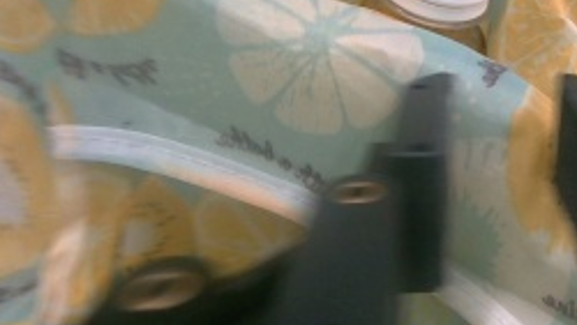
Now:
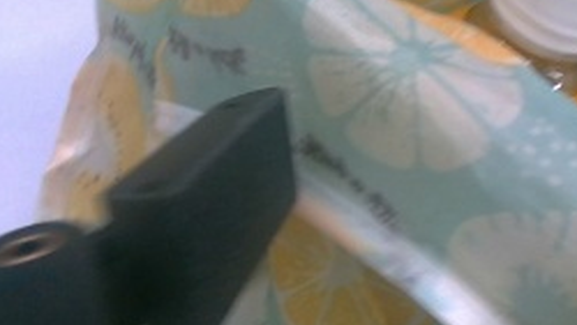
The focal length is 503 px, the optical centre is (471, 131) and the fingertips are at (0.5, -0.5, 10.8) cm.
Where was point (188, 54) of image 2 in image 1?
[84, 73]
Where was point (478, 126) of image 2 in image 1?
[388, 85]
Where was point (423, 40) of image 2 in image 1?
[327, 16]
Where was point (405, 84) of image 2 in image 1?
[321, 63]
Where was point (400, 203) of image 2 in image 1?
[327, 168]
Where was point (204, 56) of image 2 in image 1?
[105, 73]
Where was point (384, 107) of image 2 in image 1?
[307, 85]
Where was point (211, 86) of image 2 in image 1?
[117, 101]
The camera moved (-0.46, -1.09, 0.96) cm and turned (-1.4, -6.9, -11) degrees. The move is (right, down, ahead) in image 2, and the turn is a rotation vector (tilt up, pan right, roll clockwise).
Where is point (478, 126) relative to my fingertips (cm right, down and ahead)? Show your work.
In image 1: (388, 85)
Lens distortion: small
With the camera's turn undone = (388, 85) rotated by (1.4, 6.9, 11) degrees = (460, 64)
Parallax in y = 64 − 126 = -62 px
Pixels from centre = 64 − 131 = -67 px
Depth = (focal length × move down − pixels from centre × move ahead) ÷ parallax = (503 × (-1.09) − (-67) × 0.96) ÷ (-62) = (-548.27 − (-64.32)) ÷ (-62) = -483.95 ÷ (-62) = 7.8 cm
Right of the camera = (x − centre x) × depth ÷ focal length = (478 − 471) × 7.8 ÷ 503 = 0.1 cm
Down from the camera = (y − centre y) × depth ÷ focal length = (126 − 131) × 7.8 ÷ 503 = -0.1 cm
Offset = (right, down, depth) − fingertips = (0.1, -0.1, 7.8) − (0.5, -0.5, 10.8) = (-0.4, 0.4, -3.0) cm
Between the fingers? maybe
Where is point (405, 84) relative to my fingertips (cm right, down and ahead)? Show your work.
In image 1: (321, 63)
Lens distortion: small
With the camera's turn undone = (321, 63) rotated by (1.4, 6.9, 11) degrees = (400, 31)
Parallax in y = 31 − 84 = -53 px
Pixels from centre = 31 − 131 = -100 px
Depth = (focal length × move down − pixels from centre × move ahead) ÷ parallax = (503 × (-1.09) − (-100) × 0.96) ÷ (-53) = (-548.27 − (-96)) ÷ (-53) = -452.27 ÷ (-53) = 8.5 cm
Right of the camera = (x − centre x) × depth ÷ focal length = (405 − 471) × 8.5 ÷ 503 = -1.1 cm
Down from the camera = (y − centre y) × depth ÷ focal length = (84 − 131) × 8.5 ÷ 503 = -0.8 cm
Offset = (right, down, depth) − fingertips = (-1.1, -0.8, 8.5) − (0.5, -0.5, 10.8) = (-1.6, -0.3, -2.3) cm
Between the fingers? maybe
